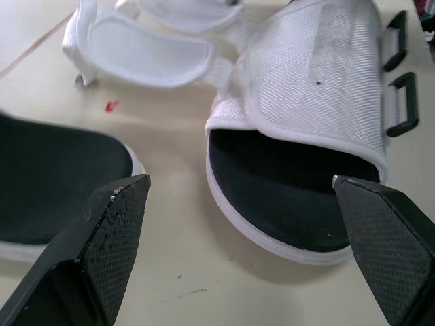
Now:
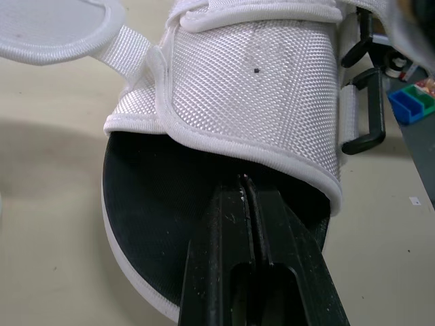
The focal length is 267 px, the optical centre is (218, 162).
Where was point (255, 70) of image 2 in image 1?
[317, 83]
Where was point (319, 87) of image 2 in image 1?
[366, 90]
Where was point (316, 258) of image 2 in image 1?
on the gripper
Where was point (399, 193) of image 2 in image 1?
out of view
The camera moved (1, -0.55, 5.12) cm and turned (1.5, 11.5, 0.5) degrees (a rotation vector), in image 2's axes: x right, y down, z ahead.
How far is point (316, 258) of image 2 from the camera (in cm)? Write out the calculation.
In image 1: it moves with the camera, so can't triangulate
Depth by eye ~ 6.2 cm
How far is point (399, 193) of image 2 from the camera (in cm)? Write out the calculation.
In image 1: out of view, so can't triangulate
Depth by eye ~ 16.6 cm
